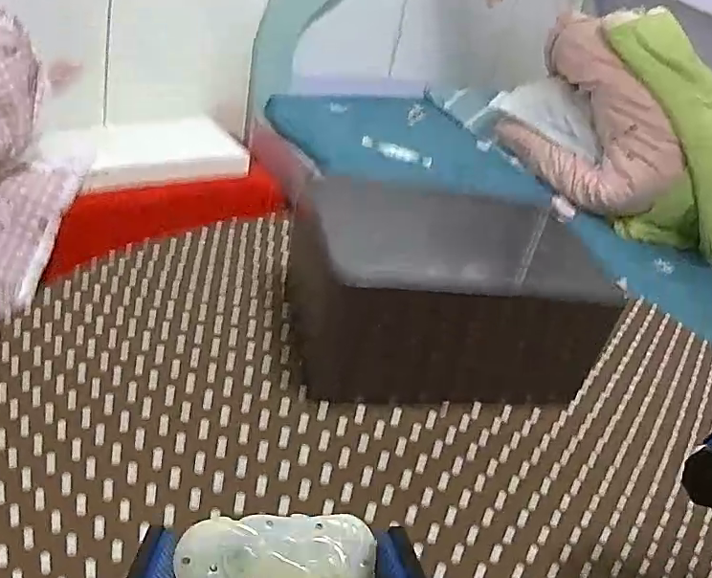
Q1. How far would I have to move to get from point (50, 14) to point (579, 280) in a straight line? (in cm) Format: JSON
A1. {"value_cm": 133.7}

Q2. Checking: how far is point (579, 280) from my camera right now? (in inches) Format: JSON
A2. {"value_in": 10.0}

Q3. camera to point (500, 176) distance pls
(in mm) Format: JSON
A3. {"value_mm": 1381}

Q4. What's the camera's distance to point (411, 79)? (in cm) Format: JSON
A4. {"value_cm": 170.7}

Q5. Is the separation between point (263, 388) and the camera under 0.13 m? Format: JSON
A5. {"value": false}

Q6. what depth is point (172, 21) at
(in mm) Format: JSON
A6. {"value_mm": 1288}

